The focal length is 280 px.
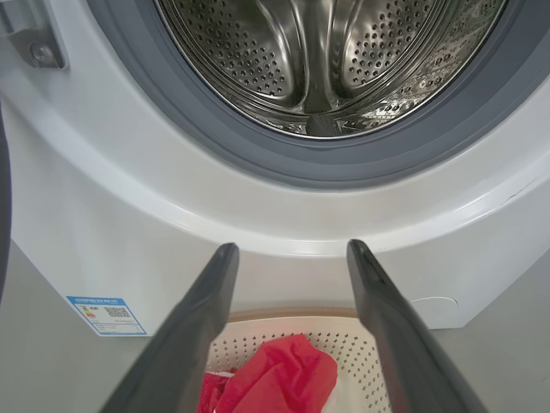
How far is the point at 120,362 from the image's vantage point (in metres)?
0.378

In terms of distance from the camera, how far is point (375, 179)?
238mm

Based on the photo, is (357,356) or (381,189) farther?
(357,356)

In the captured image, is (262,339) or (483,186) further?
(262,339)

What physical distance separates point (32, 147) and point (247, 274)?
8.04 inches

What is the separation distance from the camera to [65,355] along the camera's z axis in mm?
378

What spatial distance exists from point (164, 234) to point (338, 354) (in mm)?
263

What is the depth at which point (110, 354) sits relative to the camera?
384 millimetres

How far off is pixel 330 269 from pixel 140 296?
0.215 meters

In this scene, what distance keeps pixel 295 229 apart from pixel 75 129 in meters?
0.193

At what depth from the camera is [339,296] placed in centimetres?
33.5

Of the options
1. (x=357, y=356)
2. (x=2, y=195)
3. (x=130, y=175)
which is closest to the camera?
(x=2, y=195)

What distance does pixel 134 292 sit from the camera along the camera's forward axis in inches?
12.66

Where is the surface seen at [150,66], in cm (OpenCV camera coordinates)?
(-7.8, -8.8, 17.7)

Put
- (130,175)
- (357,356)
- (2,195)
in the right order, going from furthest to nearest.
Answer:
1. (357,356)
2. (130,175)
3. (2,195)

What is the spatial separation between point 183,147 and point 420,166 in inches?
7.69

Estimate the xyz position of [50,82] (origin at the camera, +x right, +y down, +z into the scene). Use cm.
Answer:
(-14.2, -7.8, 17.9)

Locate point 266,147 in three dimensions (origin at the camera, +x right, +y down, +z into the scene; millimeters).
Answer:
(-7, -48, 225)

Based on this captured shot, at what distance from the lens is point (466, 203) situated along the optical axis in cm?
25.0

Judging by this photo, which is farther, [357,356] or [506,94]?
[357,356]

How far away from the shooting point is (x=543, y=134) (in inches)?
8.07

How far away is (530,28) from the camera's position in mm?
166

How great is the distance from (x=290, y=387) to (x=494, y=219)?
0.869 feet
